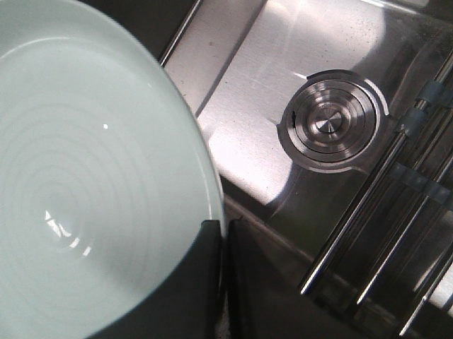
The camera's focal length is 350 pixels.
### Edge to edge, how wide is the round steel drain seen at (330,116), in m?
Best guess: 0.113 m.

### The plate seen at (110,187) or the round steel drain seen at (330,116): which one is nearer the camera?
The plate is closest.

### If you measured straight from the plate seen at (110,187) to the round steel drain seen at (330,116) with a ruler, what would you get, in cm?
Best guess: 36.4 cm.

